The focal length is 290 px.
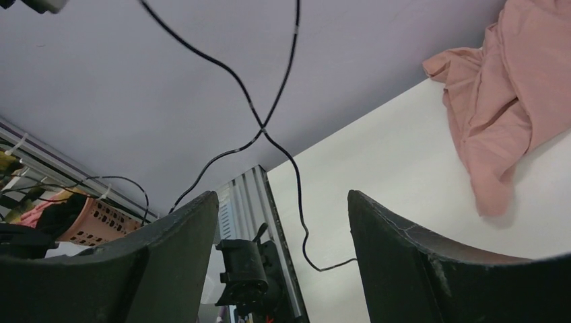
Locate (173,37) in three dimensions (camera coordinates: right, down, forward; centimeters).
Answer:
(-18.5, -20.9, 48.3)

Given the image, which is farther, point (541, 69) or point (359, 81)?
point (359, 81)

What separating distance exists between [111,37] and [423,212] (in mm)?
568

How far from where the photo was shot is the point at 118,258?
65mm

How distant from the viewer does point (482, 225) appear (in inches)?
15.95

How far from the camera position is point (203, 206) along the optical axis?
121 mm

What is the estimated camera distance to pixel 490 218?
40.5 cm

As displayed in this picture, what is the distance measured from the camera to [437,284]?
0.06 meters

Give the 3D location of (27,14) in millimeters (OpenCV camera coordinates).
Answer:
(-368, -213, 416)

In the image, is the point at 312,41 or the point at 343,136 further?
the point at 343,136

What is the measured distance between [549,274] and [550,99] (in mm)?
533

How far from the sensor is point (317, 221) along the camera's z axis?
538mm

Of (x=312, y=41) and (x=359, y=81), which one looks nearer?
(x=312, y=41)

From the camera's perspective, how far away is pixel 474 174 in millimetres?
398

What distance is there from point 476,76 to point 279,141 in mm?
405

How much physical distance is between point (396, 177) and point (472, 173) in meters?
0.13

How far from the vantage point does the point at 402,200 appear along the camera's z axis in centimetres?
48.2
